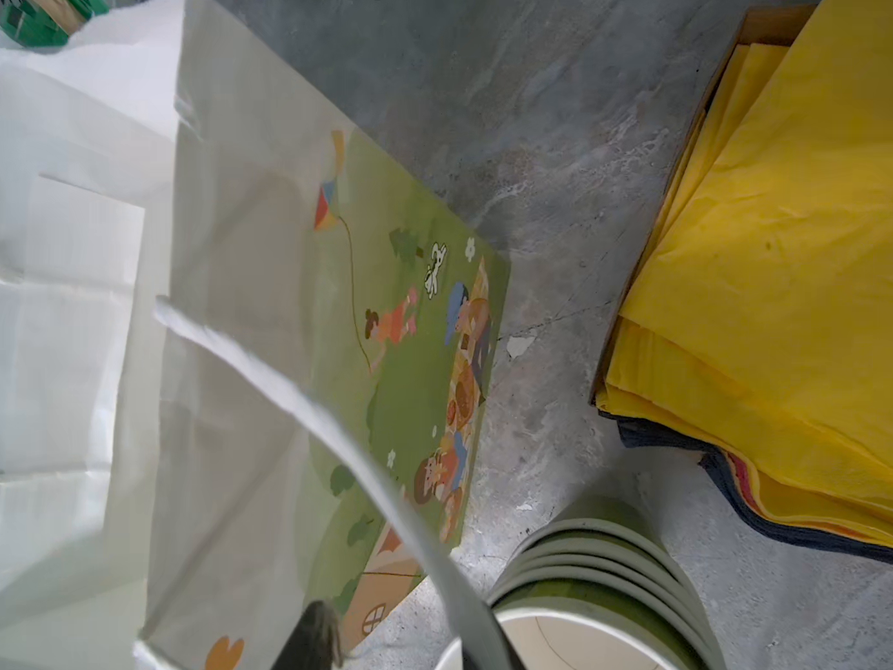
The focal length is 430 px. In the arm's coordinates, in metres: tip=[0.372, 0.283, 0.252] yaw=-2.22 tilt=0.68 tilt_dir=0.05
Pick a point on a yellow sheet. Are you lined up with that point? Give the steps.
Yellow sheet: pixel (832, 263)
Going straight down, the gripper lands at: (550, 469)
Gap right in the picture ≈ 0.139 m
Gap up in the picture ≈ 0.111 m
Picture right, in the arm's axes = (cos(yaw), sin(yaw)) = (cos(-2.22), sin(-2.22)) = (-0.605, -0.797)
Picture up, in the arm's axes = (-sin(yaw), cos(yaw)) = (0.797, -0.605)
Move = gap right * picture right + gap up * picture up = 0.139 * (-0.605, -0.797) + 0.111 * (0.797, -0.605) = (0.004, -0.178) m
Target = tip + move = (0.372, 0.283) + (0.004, -0.178) = (0.376, 0.105) m
Length of the move = sqrt(0.004^2 + (-0.178)^2) = 0.178 m
Lined up (within 0.02 m)? 0.178 >= 0.02, so no
